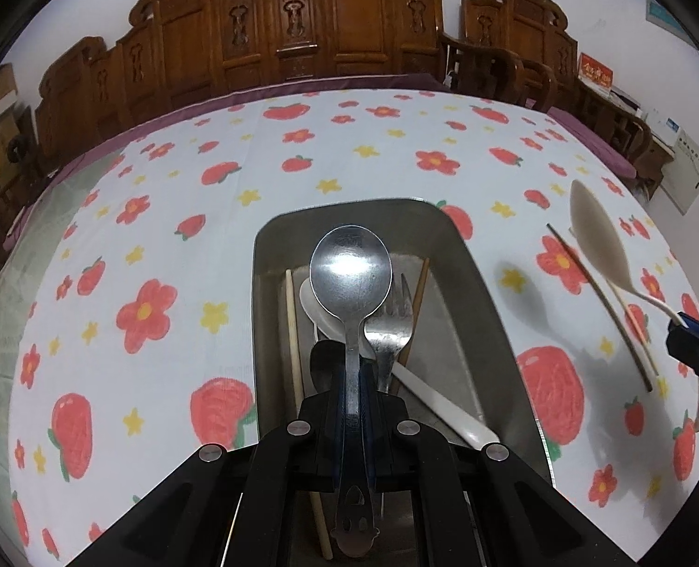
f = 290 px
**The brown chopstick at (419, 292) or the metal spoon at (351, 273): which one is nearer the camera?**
the metal spoon

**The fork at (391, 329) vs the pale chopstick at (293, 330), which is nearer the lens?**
the fork

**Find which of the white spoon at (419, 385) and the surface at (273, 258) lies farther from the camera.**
the surface at (273, 258)

